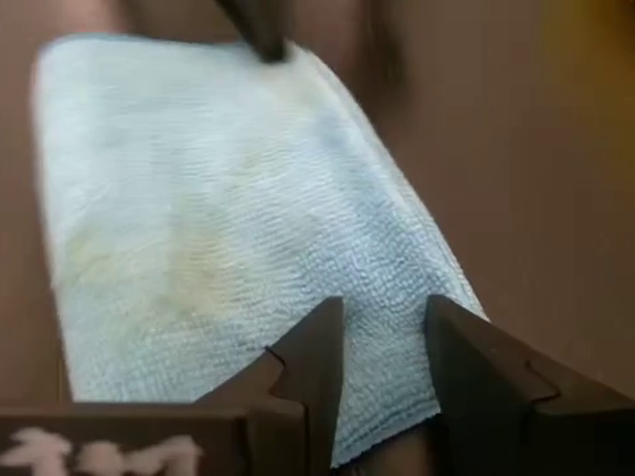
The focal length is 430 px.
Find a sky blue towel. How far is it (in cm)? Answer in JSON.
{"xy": [236, 210], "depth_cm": 13.3}
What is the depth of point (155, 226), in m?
0.130
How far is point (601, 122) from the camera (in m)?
0.170
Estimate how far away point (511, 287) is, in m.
0.132
